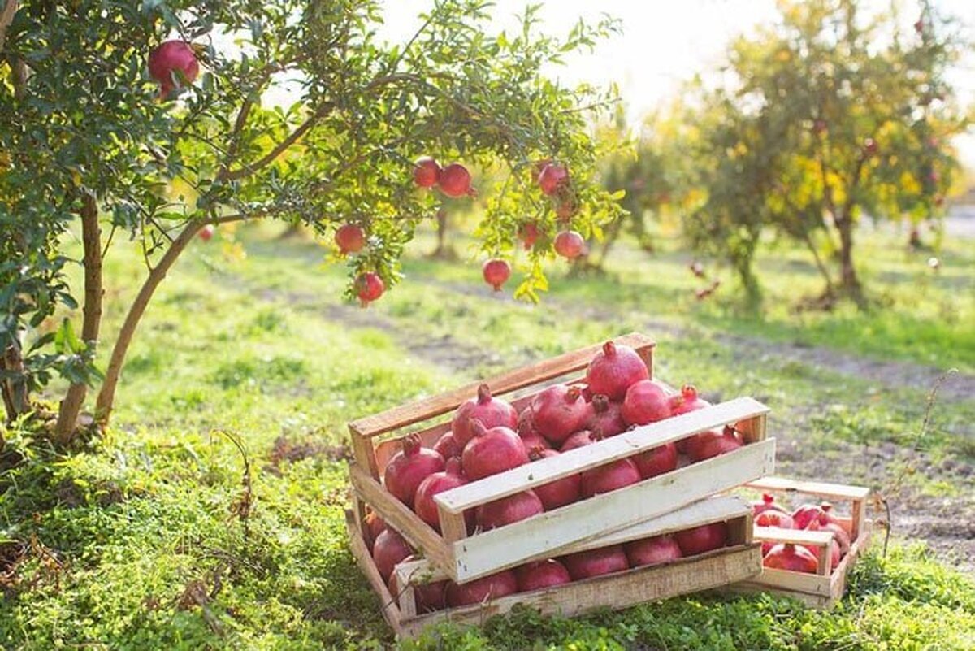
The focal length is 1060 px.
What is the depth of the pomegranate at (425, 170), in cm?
473.0
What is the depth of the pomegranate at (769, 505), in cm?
469.9
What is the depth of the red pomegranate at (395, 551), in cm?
409.4
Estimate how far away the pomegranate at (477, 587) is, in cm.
374.6
